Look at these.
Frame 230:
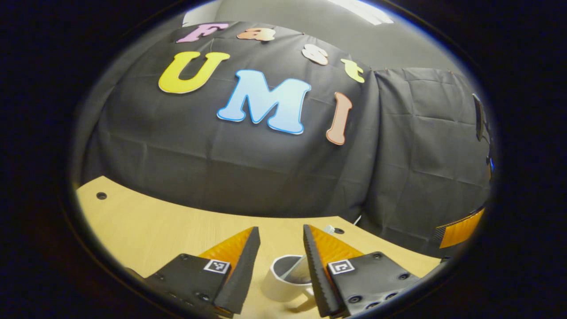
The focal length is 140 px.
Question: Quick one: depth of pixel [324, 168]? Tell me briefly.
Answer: Along the camera's viewing axis, pixel [324, 168] is 80.3 cm out.

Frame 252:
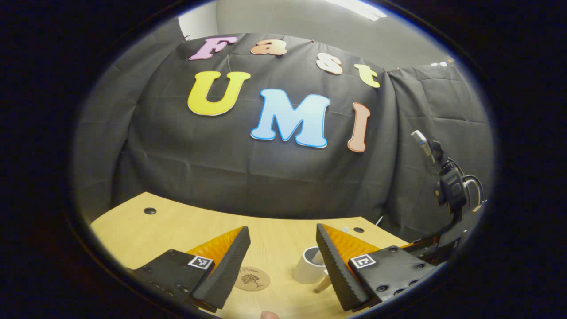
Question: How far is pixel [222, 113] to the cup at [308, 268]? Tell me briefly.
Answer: Pixel [222, 113] and the cup at [308, 268] are 83.9 cm apart.

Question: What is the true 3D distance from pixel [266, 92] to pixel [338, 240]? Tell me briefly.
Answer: Straight-line distance, pixel [266, 92] to pixel [338, 240]: 85.8 cm.

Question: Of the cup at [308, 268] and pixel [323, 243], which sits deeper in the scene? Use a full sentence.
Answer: Looking at the cup at [308, 268] and pixel [323, 243], the one further back is the cup at [308, 268].

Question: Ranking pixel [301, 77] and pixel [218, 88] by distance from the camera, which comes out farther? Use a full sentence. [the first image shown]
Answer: Comparing how far pixel [301, 77] and pixel [218, 88] are from the camera, the farther is pixel [301, 77].

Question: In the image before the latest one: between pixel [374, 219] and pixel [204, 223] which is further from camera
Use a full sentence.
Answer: From the camera's viewpoint, the farther of pixel [374, 219] and pixel [204, 223] is pixel [374, 219].

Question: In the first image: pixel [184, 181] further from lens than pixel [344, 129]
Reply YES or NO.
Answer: NO.

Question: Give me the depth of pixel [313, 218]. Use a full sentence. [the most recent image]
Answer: As far as I can tell, pixel [313, 218] is 82.7 cm from the camera.

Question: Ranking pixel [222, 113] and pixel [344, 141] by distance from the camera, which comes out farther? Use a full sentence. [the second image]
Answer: Measured from the camera, the farther of pixel [222, 113] and pixel [344, 141] is pixel [344, 141].

